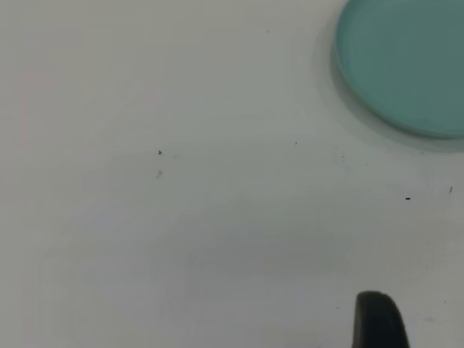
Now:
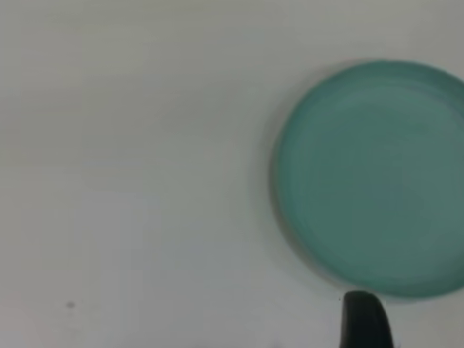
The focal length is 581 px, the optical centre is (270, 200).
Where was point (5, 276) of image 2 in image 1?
[109, 134]
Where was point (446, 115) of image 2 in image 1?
out of view
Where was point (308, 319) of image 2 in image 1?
[369, 165]
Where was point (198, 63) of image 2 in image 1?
out of view
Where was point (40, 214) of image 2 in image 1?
[139, 90]
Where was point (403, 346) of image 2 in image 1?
[461, 187]
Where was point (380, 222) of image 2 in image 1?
[436, 88]
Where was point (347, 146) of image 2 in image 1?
[404, 32]
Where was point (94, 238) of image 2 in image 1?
[182, 106]
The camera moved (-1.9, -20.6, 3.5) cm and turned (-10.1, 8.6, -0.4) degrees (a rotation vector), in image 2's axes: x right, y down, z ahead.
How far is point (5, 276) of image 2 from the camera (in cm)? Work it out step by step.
Same point in image 1: (109, 134)
Lens distortion: small
With the camera's turn undone = (109, 134) rotated by (10.1, -8.6, 0.4) degrees = (3, 18)
Shift in y = 18 - 276 = -258 px
Pixels from centre = 18 - 200 = -182 px
Depth = (focal length * move down - pixels from centre * move ahead) / shift = (581 * (-20.6) - (-182) * 3.5) / (-258) = (-11968.6 - (-637)) / (-258) = -11331.6 / (-258) = 43.9 cm
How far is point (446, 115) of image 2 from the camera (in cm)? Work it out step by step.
Same point in image 1: out of view, so can't triangulate
Depth by eye: about 50.3 cm
